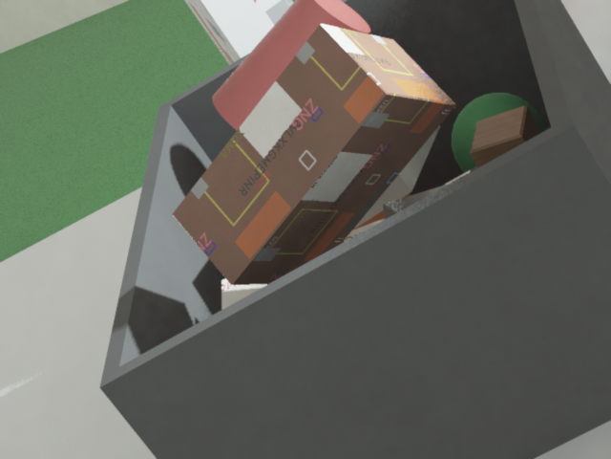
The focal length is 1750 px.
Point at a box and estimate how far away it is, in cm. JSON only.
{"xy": [312, 156], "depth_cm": 98.3}
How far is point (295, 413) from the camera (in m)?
0.982
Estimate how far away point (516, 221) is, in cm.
92.6
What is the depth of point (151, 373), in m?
0.971
